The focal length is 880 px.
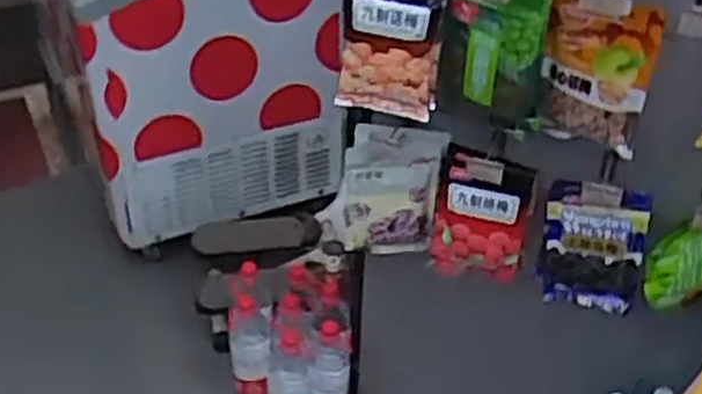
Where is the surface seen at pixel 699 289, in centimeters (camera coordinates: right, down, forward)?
(56.4, 14.9, 143.1)

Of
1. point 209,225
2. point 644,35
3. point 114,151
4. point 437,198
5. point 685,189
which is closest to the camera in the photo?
point 644,35

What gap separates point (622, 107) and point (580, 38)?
4.80 inches

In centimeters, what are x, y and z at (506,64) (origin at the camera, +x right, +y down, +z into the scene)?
(23.9, -20.3, 134.8)

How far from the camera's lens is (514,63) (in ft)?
4.406

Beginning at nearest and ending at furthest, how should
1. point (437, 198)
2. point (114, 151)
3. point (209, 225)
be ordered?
point (437, 198), point (114, 151), point (209, 225)

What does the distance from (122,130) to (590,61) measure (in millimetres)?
1225

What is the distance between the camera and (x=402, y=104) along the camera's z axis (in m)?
1.449

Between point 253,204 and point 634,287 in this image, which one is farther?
point 253,204

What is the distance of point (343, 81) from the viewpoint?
1461mm

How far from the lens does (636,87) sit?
1.298 metres

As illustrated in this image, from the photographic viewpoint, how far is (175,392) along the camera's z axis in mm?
2084

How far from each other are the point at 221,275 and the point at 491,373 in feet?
2.432

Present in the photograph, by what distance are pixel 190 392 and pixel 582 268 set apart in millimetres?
1025

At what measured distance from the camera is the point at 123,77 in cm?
200.0

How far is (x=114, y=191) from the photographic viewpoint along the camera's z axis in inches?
89.43

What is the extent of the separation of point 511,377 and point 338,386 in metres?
0.454

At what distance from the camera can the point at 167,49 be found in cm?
221.8

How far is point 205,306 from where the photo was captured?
7.123 ft

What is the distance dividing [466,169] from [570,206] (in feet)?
0.605

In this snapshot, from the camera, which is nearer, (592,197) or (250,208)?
(592,197)

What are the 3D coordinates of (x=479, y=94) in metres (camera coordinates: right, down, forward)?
(0.207, -0.166, 1.424)

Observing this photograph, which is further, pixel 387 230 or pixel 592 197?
pixel 387 230
